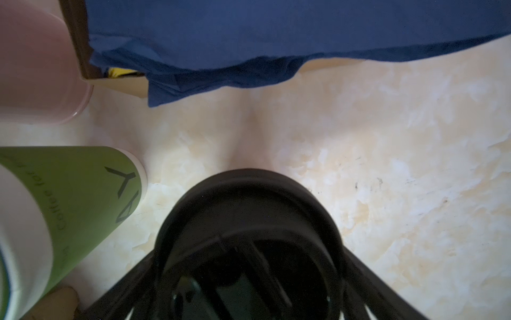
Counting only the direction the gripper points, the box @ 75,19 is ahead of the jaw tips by 2.5in.
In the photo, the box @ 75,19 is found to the left of the gripper.
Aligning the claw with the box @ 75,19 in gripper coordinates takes 4.1in left and 4.2in up.
